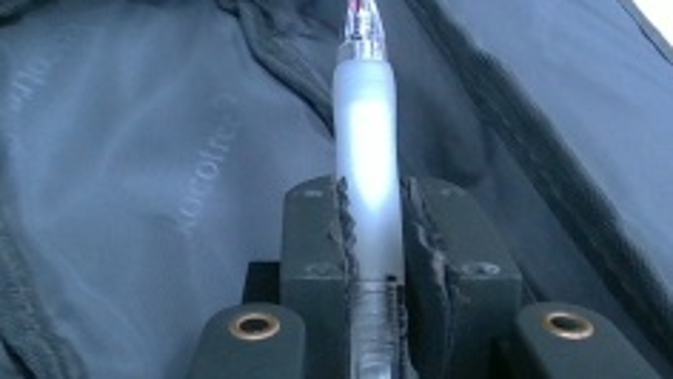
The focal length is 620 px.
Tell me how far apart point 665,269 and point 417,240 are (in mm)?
62

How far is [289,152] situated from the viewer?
16.5 cm

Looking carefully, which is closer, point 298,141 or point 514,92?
point 514,92

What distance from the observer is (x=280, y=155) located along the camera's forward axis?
164 millimetres

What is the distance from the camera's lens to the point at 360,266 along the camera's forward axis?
9.2 centimetres

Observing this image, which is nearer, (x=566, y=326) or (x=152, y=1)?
(x=566, y=326)

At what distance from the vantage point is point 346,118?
106 millimetres

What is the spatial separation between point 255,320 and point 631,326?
3.26 inches

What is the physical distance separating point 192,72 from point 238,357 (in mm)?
121

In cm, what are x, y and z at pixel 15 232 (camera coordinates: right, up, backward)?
(-7.0, -0.9, -13.4)

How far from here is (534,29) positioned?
0.514ft

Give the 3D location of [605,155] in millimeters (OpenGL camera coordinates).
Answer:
(58, 7, -135)

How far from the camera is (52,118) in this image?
14.8 cm

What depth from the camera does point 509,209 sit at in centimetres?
14.0

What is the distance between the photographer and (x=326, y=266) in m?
0.077

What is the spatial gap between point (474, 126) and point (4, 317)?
0.110 meters

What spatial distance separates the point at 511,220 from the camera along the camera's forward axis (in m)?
0.140

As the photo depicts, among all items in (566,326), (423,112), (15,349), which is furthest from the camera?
(423,112)

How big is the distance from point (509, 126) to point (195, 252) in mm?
77

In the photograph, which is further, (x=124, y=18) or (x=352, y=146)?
(x=124, y=18)

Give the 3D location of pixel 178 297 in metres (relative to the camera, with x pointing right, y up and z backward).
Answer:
(-0.036, -0.025, -0.140)

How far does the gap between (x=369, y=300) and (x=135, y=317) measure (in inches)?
2.65

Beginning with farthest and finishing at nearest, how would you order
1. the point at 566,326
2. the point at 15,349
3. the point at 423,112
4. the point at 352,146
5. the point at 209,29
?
1. the point at 209,29
2. the point at 423,112
3. the point at 15,349
4. the point at 352,146
5. the point at 566,326
